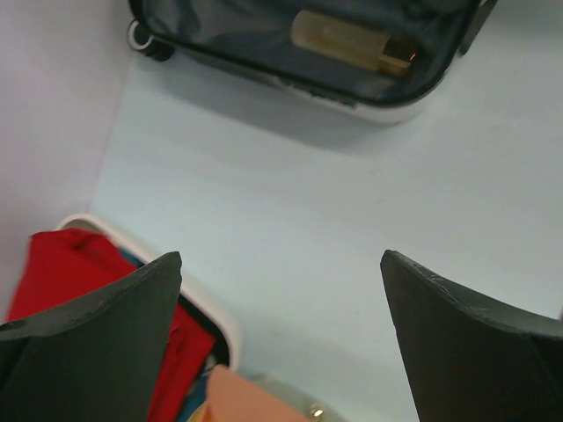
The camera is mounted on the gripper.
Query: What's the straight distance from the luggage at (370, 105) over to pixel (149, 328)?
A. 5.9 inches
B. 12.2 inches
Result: B.
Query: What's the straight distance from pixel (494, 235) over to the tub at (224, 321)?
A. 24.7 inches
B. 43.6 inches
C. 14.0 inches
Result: C.
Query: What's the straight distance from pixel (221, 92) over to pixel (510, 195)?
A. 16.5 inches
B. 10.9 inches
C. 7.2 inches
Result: A.
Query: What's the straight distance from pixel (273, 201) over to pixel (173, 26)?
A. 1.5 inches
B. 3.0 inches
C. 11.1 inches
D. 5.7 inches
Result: C.
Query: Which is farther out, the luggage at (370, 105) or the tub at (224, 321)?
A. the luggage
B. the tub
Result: B.
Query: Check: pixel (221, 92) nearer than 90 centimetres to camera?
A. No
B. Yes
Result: B.
